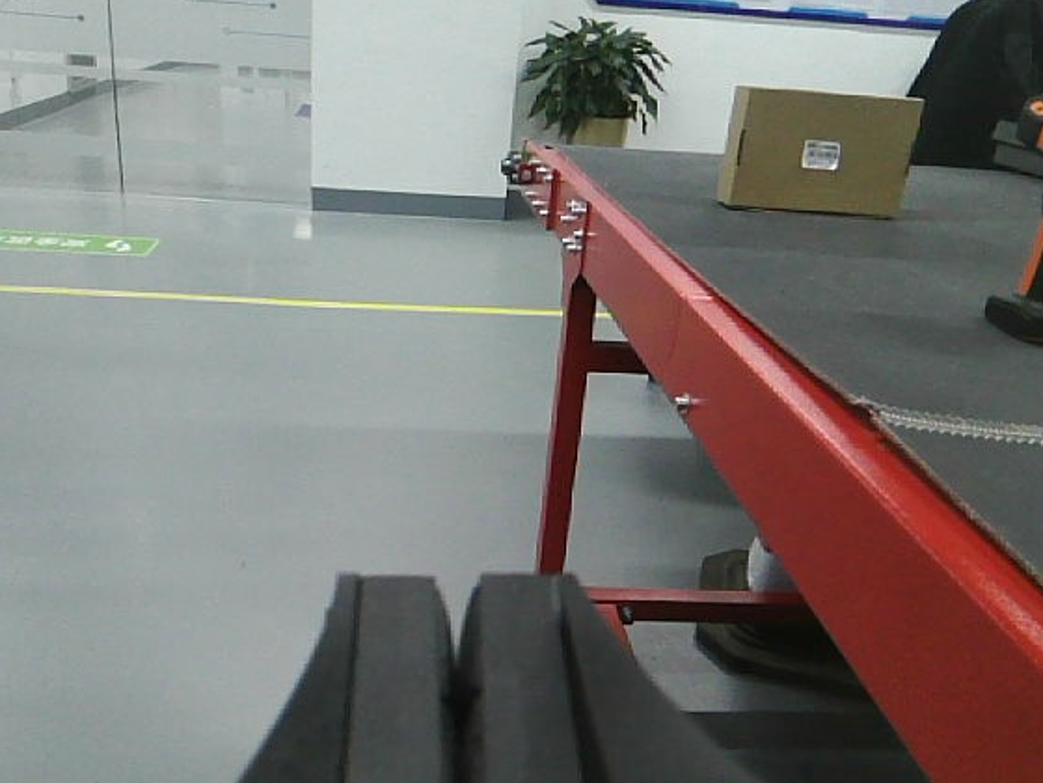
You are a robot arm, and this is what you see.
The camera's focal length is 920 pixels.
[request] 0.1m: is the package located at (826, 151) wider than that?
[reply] Yes.
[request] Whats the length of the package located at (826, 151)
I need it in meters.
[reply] 0.222m.
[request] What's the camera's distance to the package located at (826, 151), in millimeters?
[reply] 1178mm.
